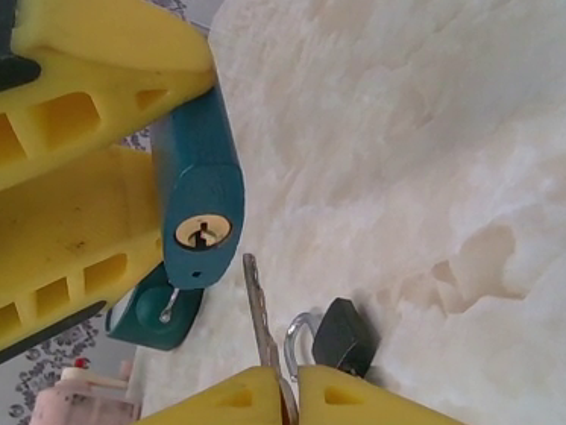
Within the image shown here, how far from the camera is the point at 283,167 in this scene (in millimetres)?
394

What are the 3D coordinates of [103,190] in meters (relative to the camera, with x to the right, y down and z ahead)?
(-0.041, -0.005, 0.136)

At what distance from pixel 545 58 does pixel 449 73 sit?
52 mm

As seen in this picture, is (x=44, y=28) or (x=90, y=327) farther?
(x=90, y=327)

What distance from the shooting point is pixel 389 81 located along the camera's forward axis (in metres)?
0.291

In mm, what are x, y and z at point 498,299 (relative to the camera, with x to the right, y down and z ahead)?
(67, 27, 188)

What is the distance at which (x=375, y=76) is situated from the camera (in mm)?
306

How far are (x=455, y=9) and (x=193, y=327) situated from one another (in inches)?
12.69

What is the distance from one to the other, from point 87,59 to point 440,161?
0.560ft

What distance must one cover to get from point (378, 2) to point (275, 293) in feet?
0.574

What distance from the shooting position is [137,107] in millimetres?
104

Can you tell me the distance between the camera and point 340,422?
7.4cm

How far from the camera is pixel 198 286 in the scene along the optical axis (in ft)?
0.418

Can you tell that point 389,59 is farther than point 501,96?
Yes

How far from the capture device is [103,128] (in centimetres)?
10.3

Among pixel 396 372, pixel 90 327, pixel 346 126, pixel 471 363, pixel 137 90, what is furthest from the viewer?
pixel 90 327

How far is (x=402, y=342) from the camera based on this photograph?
0.744ft

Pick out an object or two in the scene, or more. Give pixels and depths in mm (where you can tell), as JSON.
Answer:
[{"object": "black padlock", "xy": [343, 334], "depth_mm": 245}, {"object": "silver key", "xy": [260, 311]}]
